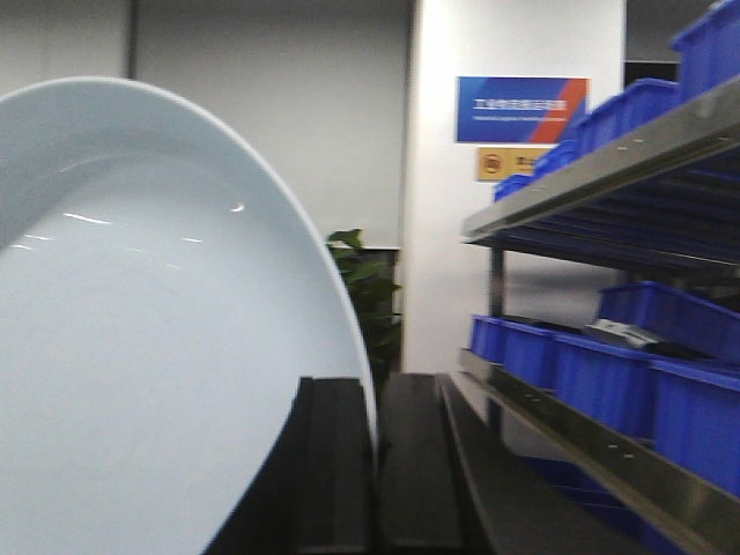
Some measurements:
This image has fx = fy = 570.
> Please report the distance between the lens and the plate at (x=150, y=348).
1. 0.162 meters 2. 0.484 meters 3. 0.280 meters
1.
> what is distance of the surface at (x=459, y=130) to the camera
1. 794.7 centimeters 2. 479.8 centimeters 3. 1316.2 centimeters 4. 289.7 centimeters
4.
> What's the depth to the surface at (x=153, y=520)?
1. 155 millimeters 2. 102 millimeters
1.
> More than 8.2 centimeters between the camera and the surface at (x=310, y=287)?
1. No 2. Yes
2.
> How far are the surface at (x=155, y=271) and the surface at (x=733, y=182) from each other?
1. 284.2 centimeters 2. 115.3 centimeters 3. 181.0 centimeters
2.
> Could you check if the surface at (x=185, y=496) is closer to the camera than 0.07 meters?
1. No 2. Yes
1.
